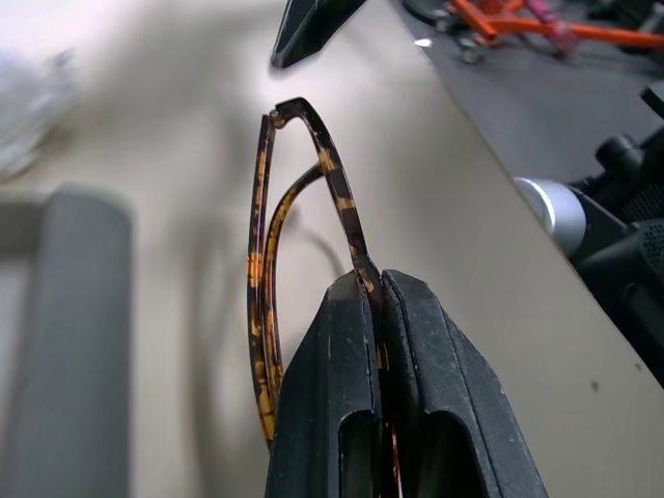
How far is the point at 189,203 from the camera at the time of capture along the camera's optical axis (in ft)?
0.506

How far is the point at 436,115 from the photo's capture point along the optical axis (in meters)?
0.206

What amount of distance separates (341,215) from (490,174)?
0.349 feet

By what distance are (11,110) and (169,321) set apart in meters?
0.125

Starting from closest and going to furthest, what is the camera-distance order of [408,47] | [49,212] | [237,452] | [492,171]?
[237,452]
[49,212]
[492,171]
[408,47]

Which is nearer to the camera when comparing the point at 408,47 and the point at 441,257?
the point at 441,257

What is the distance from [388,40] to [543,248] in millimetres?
156

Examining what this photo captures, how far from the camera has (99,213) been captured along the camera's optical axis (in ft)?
0.473

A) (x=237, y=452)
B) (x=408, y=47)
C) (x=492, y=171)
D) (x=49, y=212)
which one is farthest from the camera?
(x=408, y=47)

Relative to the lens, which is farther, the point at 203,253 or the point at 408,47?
the point at 408,47

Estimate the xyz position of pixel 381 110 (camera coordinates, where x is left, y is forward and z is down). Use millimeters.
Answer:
(-23, 203, -70)

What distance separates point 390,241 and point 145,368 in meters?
0.093

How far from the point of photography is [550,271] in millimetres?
157

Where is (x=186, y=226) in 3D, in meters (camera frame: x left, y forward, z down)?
(0.054, 0.148, -0.009)

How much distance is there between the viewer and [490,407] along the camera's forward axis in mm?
61

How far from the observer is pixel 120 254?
0.135 m

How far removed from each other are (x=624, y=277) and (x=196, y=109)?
0.280 meters

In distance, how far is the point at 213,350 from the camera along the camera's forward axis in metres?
0.124

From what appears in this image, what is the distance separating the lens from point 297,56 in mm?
115

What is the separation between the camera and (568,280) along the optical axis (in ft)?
0.510

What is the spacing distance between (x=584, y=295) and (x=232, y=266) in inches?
5.14

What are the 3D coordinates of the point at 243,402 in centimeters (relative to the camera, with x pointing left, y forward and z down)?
(2.6, 11.6, 4.4)
